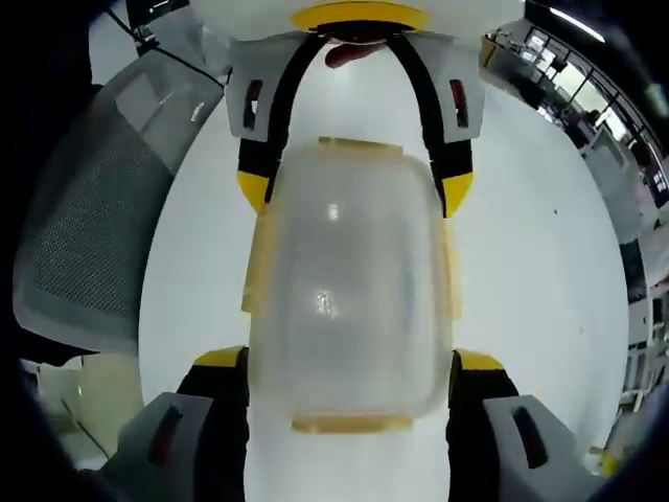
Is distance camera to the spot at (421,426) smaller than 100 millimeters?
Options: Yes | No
No

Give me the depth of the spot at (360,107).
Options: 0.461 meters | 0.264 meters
0.264 meters

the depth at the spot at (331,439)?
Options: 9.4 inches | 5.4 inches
5.4 inches

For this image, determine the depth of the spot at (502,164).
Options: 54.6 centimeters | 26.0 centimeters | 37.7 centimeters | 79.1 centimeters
26.0 centimeters

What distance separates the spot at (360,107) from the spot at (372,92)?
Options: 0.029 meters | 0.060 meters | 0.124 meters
0.060 meters

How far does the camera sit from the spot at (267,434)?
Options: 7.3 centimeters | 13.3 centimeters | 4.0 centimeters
13.3 centimeters

